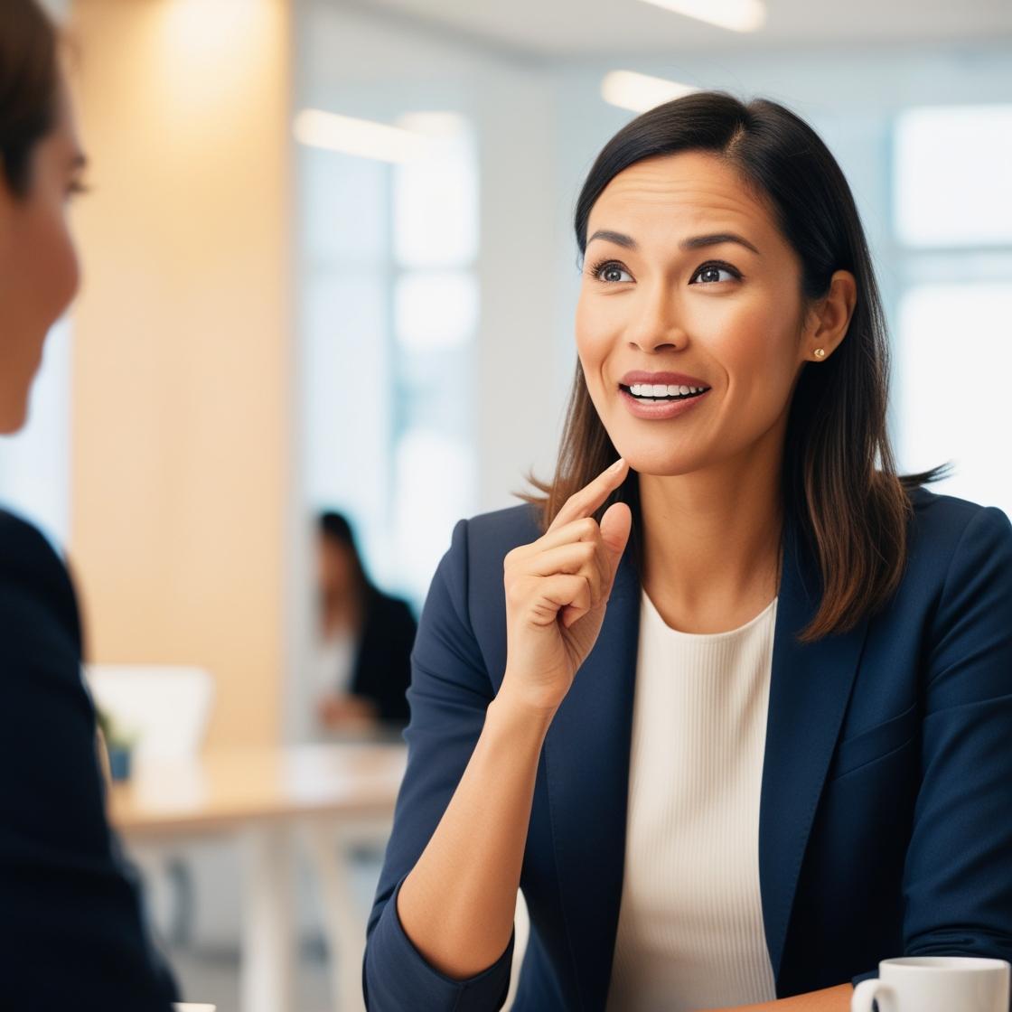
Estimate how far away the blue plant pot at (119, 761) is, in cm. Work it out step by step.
Endpoints: (117, 744), (120, 783)
Real span ≈ 9.2 cm
Span in pixels = √((120 − 117)² + (783 − 744)²) = 39 px
Focal length ≈ 1490 px
Depth = focal length × real span ÷ span in pixels = 1490 × 9.2 ÷ 39 = 351.5 cm
